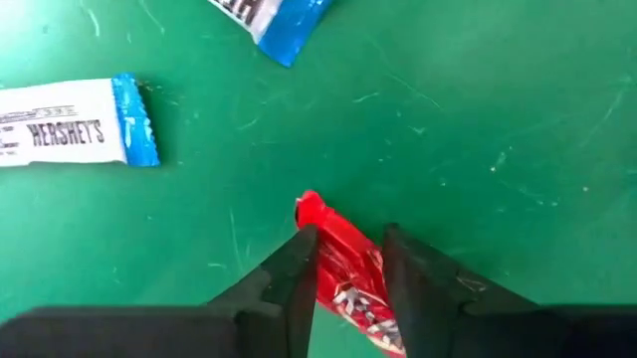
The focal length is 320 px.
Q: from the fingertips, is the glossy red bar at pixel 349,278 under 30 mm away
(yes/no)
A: yes
